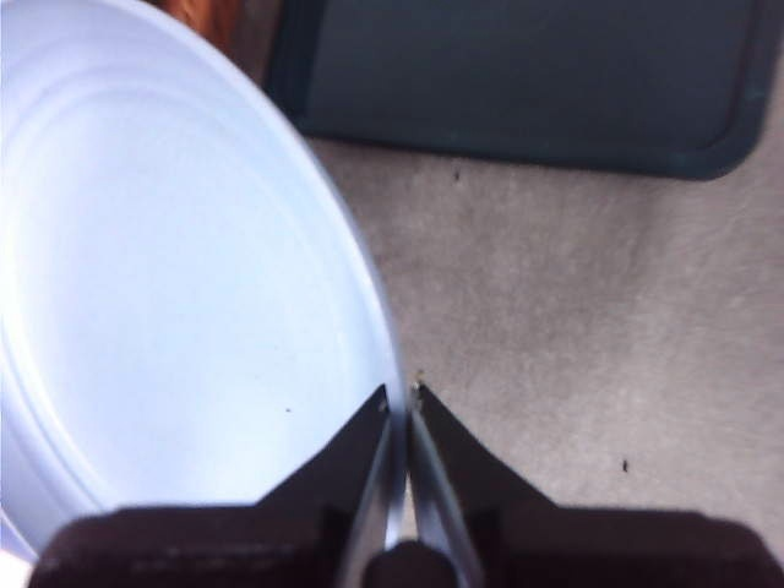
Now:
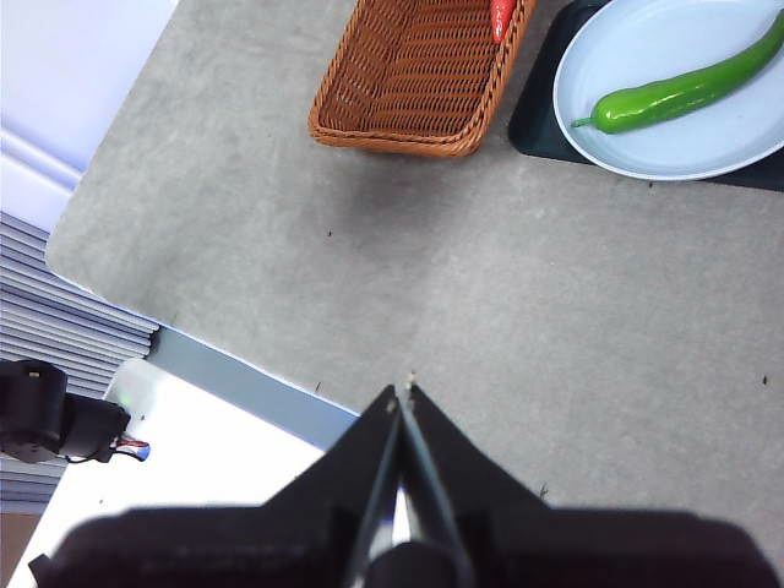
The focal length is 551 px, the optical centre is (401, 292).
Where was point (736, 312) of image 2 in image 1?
[581, 368]
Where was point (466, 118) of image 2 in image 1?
hidden
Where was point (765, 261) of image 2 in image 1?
[612, 288]
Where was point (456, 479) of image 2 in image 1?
on the gripper
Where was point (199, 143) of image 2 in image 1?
out of view
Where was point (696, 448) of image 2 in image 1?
hidden
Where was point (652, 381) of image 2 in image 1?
hidden
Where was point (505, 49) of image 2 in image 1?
out of view
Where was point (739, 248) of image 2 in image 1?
[578, 269]
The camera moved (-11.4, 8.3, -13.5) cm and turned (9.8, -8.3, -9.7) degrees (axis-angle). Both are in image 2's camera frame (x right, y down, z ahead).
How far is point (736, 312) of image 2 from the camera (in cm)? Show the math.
In image 1: (581, 368)
Lens distortion: small
Corrected for the turn = (581, 368) rotated by (-9.8, 8.3, 9.7) degrees = (659, 515)
Shift in y = 515 - 312 = 203 px
Pixels from centre = 515 - 292 = 223 px
Depth = (focal length * move down - pixels from centre * move ahead) / shift = (551 * 8.3 - 223 * (-13.5)) / 203 = (4573.3 - (-3010.5)) / 203 = 7583.8 / 203 = 37.4 cm
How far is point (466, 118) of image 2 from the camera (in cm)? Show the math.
In image 1: hidden, so can't triangulate
Estimated depth ~ 51.1 cm
